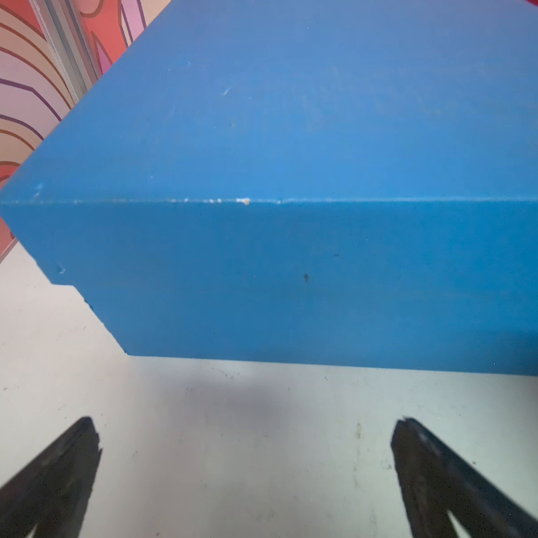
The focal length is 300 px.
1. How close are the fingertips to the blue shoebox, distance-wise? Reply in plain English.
The distance separating the blue shoebox from the fingertips is 8.3 centimetres.
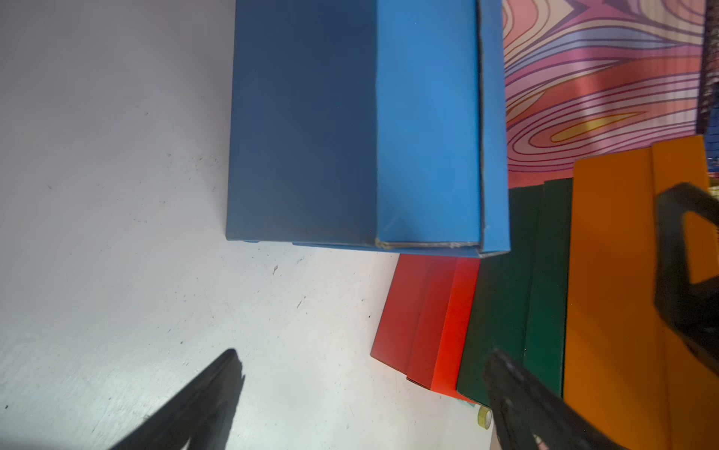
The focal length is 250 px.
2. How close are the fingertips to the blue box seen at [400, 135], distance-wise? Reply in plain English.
The distance separating the blue box from the fingertips is 9.4 centimetres.
